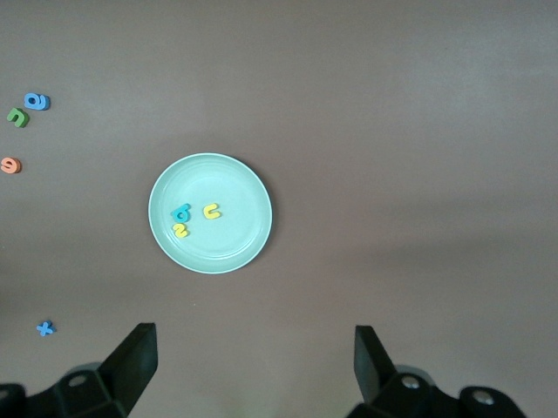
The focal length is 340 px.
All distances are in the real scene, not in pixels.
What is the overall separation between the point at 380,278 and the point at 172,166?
393 mm

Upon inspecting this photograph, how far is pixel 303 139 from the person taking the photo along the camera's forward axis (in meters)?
0.537

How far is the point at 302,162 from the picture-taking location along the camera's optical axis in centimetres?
54.4

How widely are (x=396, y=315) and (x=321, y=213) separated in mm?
230

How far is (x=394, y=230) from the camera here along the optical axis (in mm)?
564

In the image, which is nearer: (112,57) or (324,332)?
(112,57)

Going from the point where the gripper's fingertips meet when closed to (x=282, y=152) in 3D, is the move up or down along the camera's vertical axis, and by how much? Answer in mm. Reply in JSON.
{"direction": "up", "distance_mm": 152}

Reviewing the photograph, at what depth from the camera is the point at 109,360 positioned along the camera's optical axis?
0.386 ft

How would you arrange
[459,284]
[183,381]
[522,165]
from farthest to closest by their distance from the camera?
[183,381]
[459,284]
[522,165]

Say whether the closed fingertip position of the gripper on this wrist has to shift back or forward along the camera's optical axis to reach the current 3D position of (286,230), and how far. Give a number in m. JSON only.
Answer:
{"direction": "forward", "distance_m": 0.404}

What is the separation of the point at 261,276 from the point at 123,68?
15.84 inches

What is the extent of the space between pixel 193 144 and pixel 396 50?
34.5 cm

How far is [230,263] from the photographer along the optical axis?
0.567 meters

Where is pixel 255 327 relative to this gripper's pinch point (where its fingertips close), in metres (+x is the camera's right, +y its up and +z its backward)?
(-0.035, -0.153, -0.444)

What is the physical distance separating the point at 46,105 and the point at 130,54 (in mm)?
159

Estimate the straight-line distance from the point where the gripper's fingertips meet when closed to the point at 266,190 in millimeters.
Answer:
378

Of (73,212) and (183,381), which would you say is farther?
(183,381)

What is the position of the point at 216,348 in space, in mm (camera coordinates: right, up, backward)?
(-119, -255, -619)

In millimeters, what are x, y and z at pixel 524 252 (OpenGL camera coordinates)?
(413, -73, -567)

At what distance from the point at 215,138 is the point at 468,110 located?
0.400 metres

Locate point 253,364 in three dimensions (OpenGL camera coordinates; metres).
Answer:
(-0.052, -0.287, -0.624)

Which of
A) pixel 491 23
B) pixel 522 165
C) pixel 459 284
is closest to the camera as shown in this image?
pixel 491 23

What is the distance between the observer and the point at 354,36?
504mm

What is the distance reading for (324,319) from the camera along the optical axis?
600 millimetres

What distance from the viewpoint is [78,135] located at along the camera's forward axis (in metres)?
0.544

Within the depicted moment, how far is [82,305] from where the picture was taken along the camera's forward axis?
1.991ft
